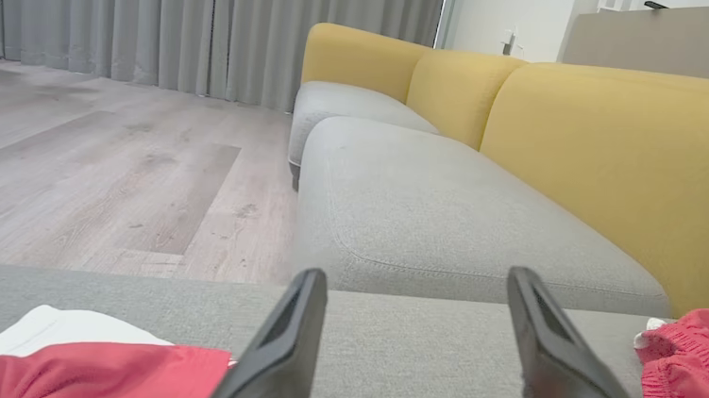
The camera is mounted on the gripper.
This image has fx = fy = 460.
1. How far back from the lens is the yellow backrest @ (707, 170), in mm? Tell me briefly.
About 696 millimeters from the camera.
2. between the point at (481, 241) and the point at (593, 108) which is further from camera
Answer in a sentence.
That would be the point at (593, 108).
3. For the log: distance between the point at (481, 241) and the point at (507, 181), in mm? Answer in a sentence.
It comes to 486 millimeters.
